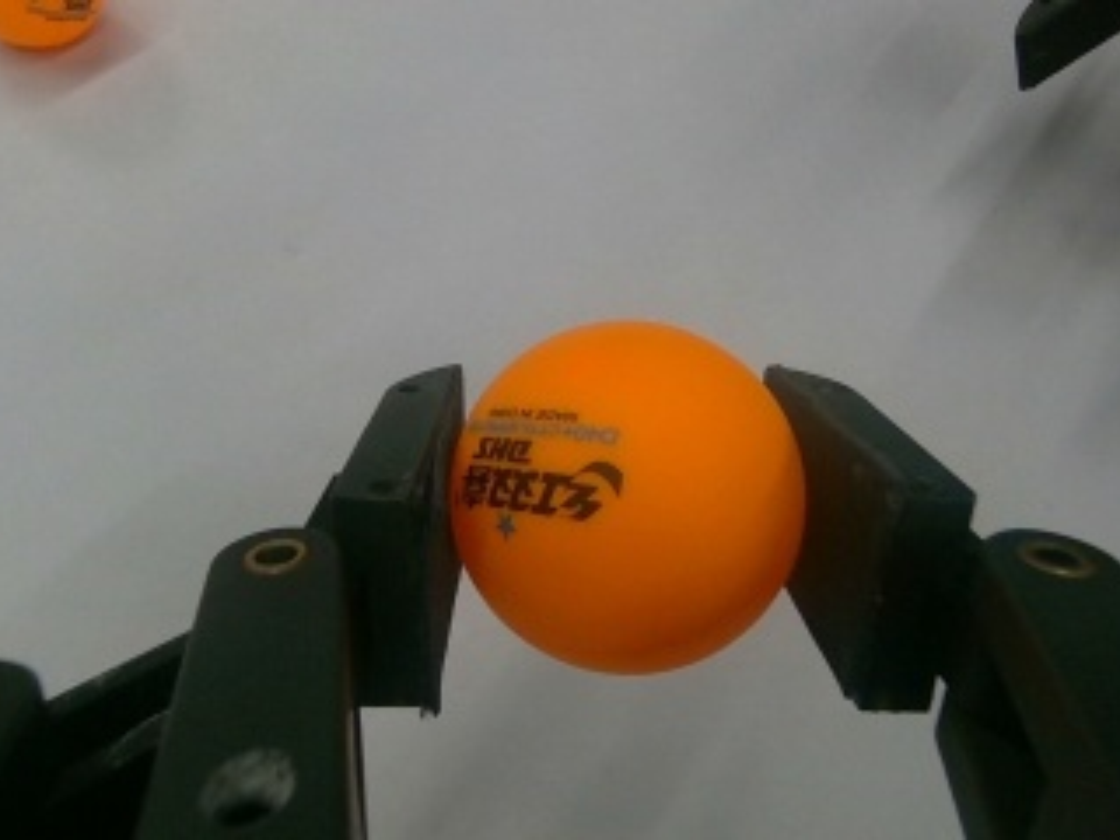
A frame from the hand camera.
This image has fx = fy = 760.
Hey, how wide's the ball located at (628,491)?
Answer:
4.1 centimetres.
